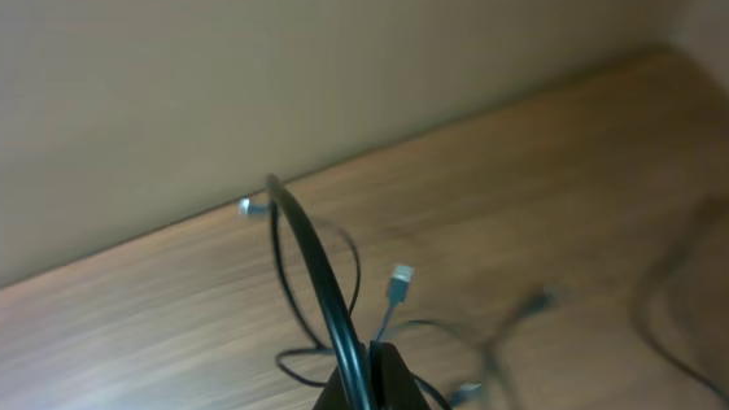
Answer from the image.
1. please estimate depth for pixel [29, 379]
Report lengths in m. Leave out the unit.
0.460
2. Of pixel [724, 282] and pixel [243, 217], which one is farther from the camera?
pixel [243, 217]
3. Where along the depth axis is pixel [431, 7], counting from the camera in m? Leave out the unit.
0.384
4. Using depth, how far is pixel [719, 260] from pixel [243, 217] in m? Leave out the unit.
0.516
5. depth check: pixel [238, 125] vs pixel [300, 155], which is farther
pixel [300, 155]
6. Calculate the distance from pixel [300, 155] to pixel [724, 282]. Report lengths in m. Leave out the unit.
0.459
